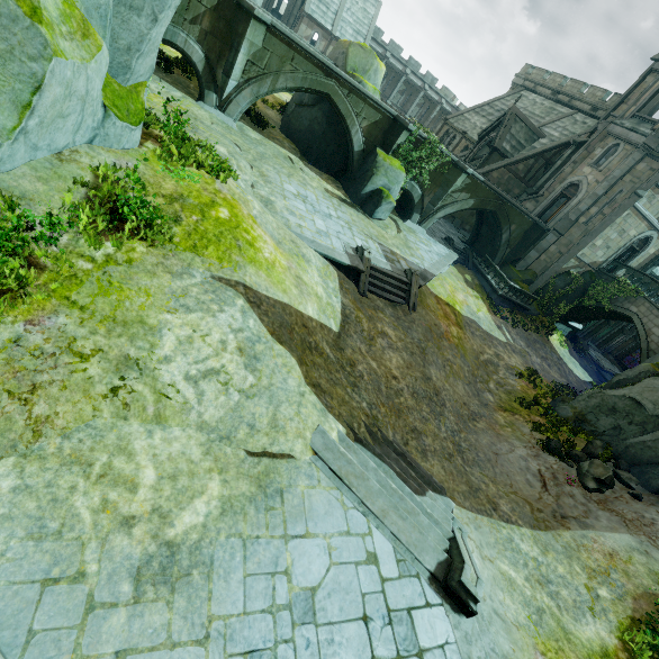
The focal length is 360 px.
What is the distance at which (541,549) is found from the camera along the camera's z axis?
1005 centimetres

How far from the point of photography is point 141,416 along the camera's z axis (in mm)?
5908

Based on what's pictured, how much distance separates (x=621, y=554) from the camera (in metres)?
10.5

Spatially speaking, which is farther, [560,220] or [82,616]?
[560,220]

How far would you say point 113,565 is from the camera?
4.51m

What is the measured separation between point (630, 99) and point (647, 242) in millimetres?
11489

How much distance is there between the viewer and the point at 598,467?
12.8 m

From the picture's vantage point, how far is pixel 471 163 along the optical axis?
34645mm

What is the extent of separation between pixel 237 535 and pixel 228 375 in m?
2.76

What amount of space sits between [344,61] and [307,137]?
458cm

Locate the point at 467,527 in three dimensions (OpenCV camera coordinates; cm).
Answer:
(358, 515, 937)

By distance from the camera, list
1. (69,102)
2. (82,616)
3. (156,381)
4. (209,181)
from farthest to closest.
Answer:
(209,181) → (69,102) → (156,381) → (82,616)

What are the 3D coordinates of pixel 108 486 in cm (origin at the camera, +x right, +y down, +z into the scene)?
(-306, 217, 504)

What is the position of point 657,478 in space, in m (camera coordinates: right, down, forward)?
(11.72, 5.32, 12.81)

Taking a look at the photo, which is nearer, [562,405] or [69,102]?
[69,102]

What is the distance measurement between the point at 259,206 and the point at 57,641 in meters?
11.5

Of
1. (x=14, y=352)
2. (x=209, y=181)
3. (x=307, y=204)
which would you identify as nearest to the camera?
(x=14, y=352)

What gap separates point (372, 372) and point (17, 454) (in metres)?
9.22

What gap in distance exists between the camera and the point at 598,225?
25.6 metres

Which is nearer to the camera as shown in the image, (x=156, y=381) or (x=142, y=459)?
(x=142, y=459)

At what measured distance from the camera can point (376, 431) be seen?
9.82 metres

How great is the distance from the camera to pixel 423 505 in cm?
832

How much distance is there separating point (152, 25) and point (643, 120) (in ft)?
107
